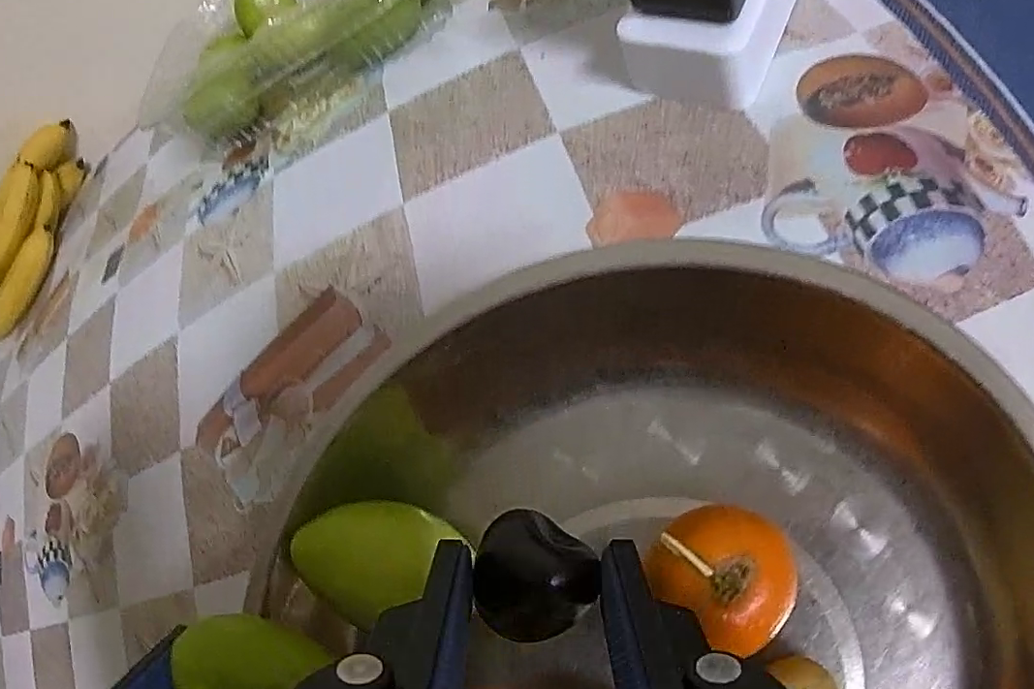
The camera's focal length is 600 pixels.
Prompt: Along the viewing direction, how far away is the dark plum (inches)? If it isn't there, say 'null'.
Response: 4.6

